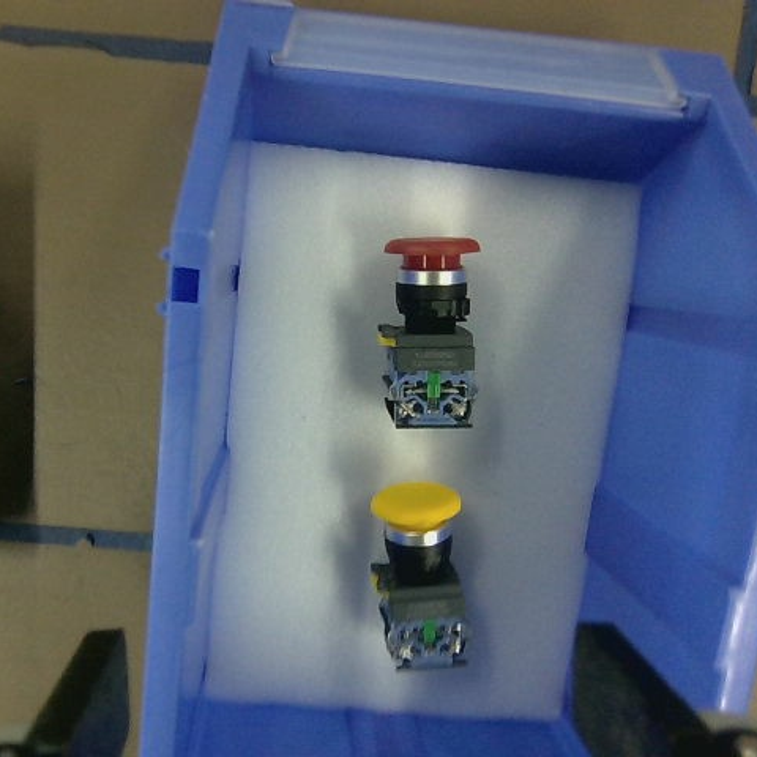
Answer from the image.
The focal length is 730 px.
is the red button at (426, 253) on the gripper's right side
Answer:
Yes.
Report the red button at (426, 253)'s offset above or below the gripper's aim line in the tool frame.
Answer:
Up by 92 millimeters.
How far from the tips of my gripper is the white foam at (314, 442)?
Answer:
About 178 millimeters.
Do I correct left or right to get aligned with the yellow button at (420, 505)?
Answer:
Right.
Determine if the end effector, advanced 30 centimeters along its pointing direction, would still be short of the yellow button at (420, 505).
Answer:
No.
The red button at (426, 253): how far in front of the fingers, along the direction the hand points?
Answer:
About 140 millimeters.
